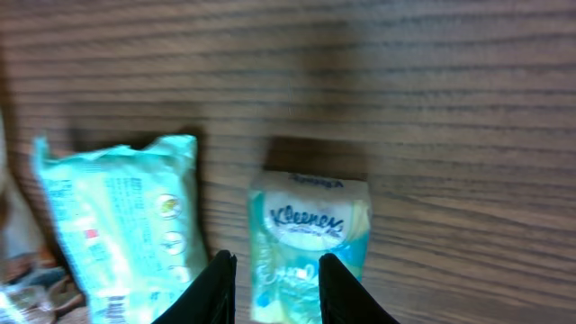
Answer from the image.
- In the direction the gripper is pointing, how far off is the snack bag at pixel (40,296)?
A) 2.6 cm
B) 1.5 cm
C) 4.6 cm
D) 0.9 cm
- C)
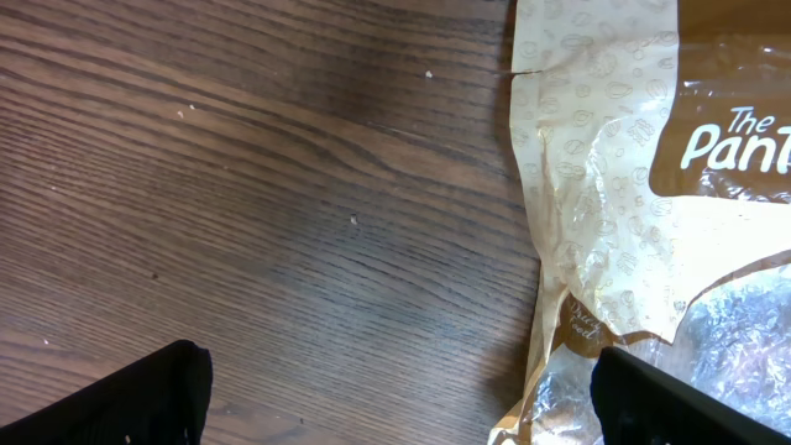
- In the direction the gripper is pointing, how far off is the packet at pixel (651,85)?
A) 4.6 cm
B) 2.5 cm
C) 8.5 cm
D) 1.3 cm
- A)
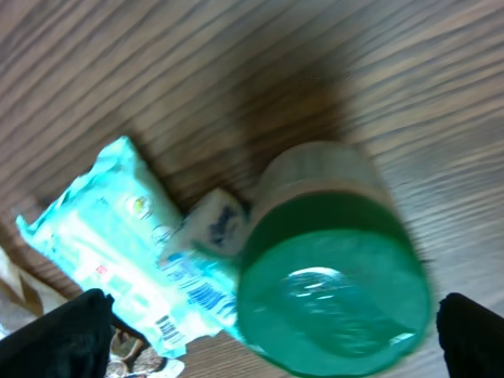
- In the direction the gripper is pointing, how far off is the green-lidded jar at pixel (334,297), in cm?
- 1.3 cm
